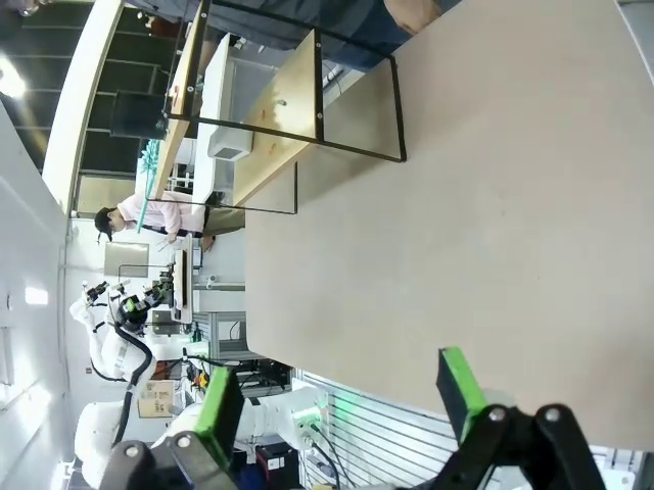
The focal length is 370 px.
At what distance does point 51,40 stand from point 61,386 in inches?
212.92

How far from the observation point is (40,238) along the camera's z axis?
3.537m

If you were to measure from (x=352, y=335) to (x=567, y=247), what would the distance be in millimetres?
432

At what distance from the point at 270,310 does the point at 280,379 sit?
1693mm

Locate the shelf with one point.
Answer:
[277,123]

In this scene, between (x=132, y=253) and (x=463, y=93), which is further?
(x=132, y=253)

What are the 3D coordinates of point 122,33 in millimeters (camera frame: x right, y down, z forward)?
(-3395, -3621, 4621)

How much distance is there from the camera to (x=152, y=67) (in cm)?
497.2

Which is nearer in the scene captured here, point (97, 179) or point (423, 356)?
point (423, 356)

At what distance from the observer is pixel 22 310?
299.5cm

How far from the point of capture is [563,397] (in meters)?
0.316

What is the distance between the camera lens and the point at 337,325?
0.718 meters

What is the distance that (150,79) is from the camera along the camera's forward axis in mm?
4973

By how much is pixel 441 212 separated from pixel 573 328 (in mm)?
242

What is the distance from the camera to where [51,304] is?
3986 mm

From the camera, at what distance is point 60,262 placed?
4.397 metres

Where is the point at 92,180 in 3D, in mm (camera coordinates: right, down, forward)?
(-3552, -1090, 4692)
